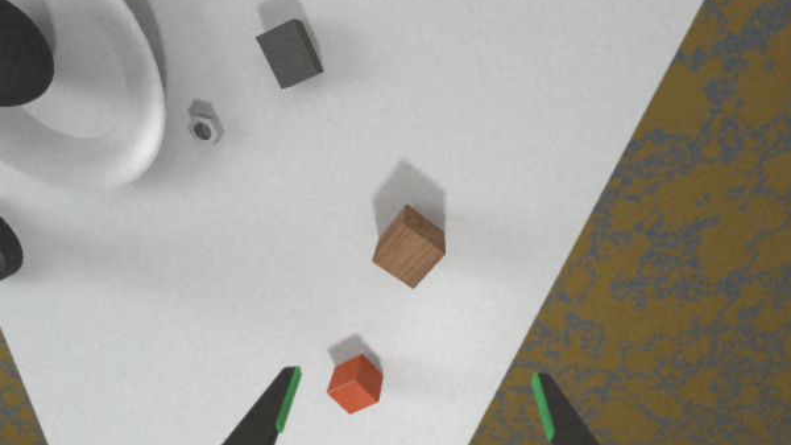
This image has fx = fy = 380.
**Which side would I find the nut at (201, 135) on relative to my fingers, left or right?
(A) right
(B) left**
B

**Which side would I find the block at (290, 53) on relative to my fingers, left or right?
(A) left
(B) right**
A

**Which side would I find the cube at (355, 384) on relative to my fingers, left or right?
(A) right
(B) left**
B

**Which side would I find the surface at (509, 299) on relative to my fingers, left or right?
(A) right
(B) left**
A

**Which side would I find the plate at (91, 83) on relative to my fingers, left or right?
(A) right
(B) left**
B

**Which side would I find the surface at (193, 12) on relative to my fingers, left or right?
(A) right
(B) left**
B

